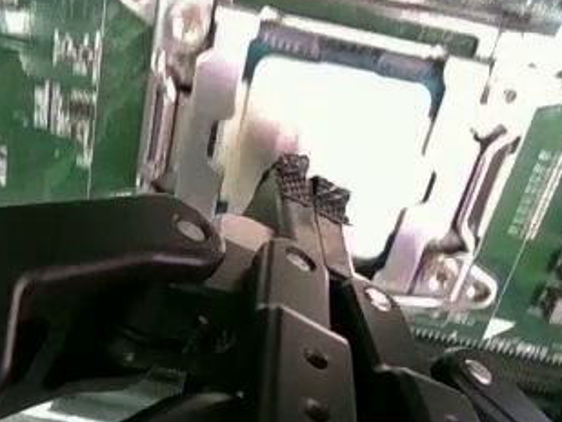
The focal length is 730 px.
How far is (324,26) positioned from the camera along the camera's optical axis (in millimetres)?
154

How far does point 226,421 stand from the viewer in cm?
8.3

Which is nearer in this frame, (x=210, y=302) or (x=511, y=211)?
(x=210, y=302)

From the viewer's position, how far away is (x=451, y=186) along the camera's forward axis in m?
0.167

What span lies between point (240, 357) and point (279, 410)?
0.021 meters

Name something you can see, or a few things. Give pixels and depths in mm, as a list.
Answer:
- cpu cover (184, 102): 162 mm

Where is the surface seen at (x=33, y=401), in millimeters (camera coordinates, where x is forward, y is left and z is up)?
(93, 33, -25)

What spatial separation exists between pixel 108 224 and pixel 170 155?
0.218ft

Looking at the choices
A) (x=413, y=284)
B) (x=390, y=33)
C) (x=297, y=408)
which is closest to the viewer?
(x=297, y=408)

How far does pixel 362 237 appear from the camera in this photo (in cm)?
17.1

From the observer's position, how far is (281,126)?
0.526 feet

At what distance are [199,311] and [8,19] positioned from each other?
91 millimetres

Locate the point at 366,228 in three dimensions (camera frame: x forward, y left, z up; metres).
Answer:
(0.170, -0.020, -0.004)

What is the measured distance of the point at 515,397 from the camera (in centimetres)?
11.7

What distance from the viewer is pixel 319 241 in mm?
139

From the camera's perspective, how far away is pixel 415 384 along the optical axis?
9.7 centimetres

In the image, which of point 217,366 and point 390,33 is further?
point 390,33

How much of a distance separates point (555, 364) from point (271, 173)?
9.5cm
